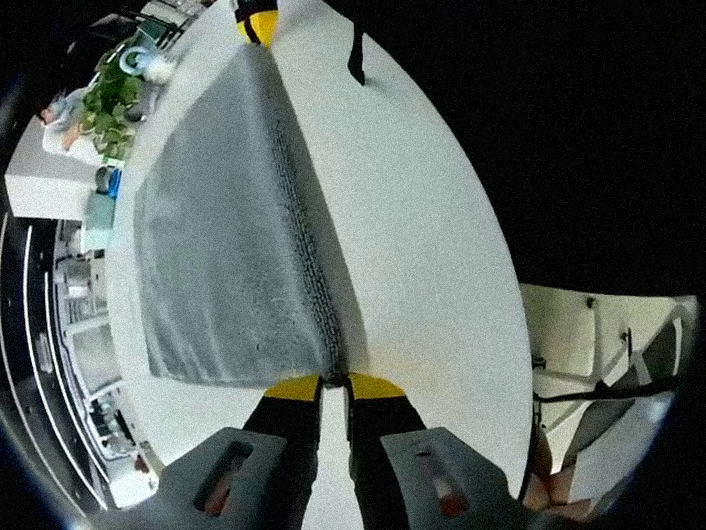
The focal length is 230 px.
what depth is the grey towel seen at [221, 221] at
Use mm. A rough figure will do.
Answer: about 160 millimetres
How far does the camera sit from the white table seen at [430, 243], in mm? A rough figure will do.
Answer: about 103 millimetres
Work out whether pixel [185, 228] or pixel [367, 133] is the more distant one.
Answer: pixel [185, 228]
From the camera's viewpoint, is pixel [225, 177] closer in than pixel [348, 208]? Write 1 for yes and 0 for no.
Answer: 0
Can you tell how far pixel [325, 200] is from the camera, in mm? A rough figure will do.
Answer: about 127 millimetres
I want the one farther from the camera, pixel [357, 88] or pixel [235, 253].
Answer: pixel [235, 253]
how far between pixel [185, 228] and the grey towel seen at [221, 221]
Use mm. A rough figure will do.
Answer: about 64 millimetres
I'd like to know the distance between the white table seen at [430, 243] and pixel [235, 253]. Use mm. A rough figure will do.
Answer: about 125 millimetres
